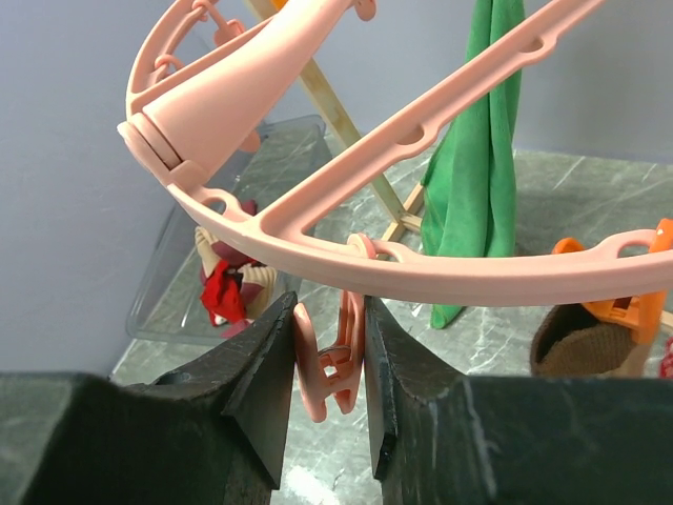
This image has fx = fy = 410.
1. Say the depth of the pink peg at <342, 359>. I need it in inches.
5.6
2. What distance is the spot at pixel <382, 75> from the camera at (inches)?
25.2
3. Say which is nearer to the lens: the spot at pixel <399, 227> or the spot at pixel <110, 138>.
spot at pixel <399, 227>
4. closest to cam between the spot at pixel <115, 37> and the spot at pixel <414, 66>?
spot at pixel <414, 66>
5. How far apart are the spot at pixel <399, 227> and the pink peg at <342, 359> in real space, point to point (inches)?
19.1
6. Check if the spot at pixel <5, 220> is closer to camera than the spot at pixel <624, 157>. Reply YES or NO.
NO
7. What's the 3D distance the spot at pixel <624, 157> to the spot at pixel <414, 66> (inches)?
12.0
